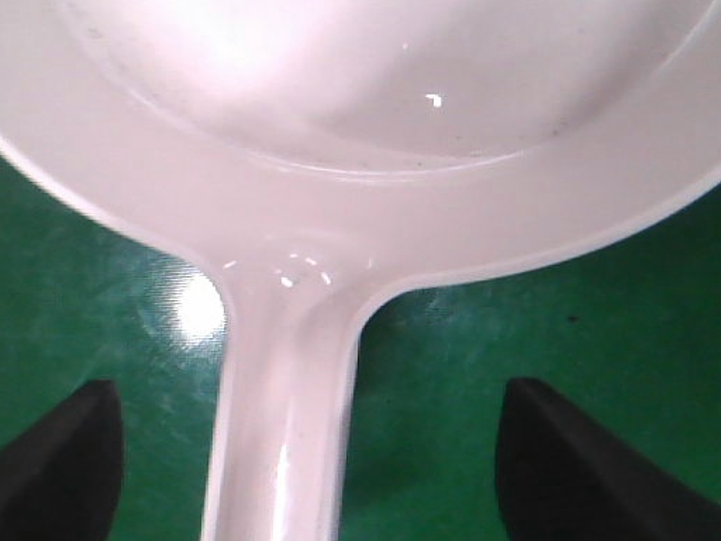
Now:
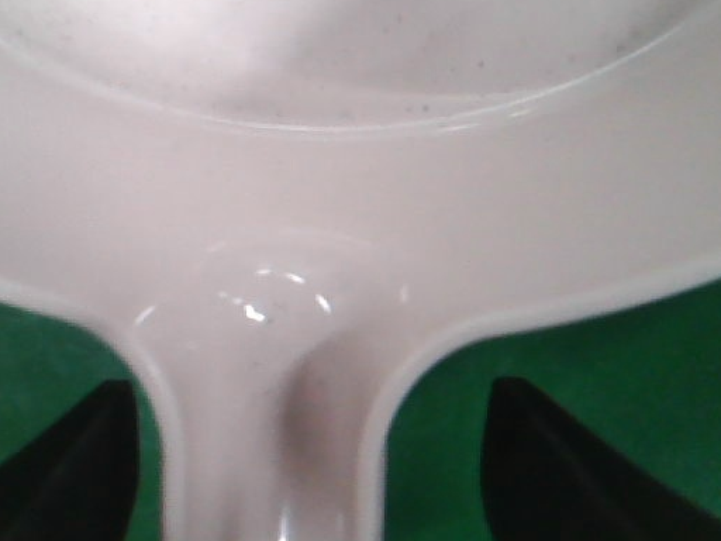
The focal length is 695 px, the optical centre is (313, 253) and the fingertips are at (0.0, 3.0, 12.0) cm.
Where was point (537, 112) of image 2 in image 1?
[493, 170]
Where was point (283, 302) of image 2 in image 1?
[307, 277]
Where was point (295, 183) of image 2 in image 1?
[322, 203]
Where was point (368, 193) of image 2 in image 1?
[370, 214]
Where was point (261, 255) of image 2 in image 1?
[293, 245]
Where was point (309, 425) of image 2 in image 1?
[312, 345]
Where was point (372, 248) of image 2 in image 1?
[358, 244]
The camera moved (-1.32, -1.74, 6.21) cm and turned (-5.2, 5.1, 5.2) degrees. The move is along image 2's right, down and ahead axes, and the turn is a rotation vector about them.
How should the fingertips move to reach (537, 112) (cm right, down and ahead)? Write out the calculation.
Same point in image 1: (493, 170)
Lens distortion: small
With the camera's turn undone = (493, 170) rotated by (5.2, -5.1, -5.2) degrees = (420, 94)
Disparity in x = 420 - 537 = -117 px
Pixels from centre = 420 - 313 = 107 px
Depth = (focal length · move right - pixels from centre · move ahead) / disparity = (695 · (-1.32) - 107 · 6.21) / (-117) = (-917.4 - 664.47) / (-117) = -1581.87 / (-117) = 13.5 cm
Right of the camera = (x - centre x) · depth / focal length = (537 - 313) · 13.5 / 695 = 4.4 cm
Down from the camera = (y - centre y) · depth / focal length = (112 - 253) · 13.5 / 695 = -2.7 cm
Offset = (right, down, depth) - fingertips = (4.4, -2.7, 13.5) - (0.0, 3.0, 12.0) = (4.4, -5.7, 1.5) cm
Between the fingers? no
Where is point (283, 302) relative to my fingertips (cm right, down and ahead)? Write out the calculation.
Same point in image 1: (307, 277)
Lens distortion: small
With the camera's turn undone = (307, 277) rotated by (5.2, -5.1, -5.2) degrees = (244, 217)
Disparity in y = 217 - 302 = -85 px
Pixels from centre = 217 - 253 = -36 px
Depth = (focal length · move down - pixels from centre · move ahead) / disparity = (695 · (-1.74) - (-36) · 6.21) / (-85) = (-1209.3 - (-223.56)) / (-85) = -985.74 / (-85) = 11.6 cm
Right of the camera = (x - centre x) · depth / focal length = (283 - 313) · 11.6 / 695 = -0.5 cm
Down from the camera = (y - centre y) · depth / focal length = (302 - 253) · 11.6 / 695 = 0.8 cm
Offset = (right, down, depth) - fingertips = (-0.5, 0.8, 11.6) - (0.0, 3.0, 12.0) = (-0.5, -2.2, -0.4) cm
Between the fingers? no
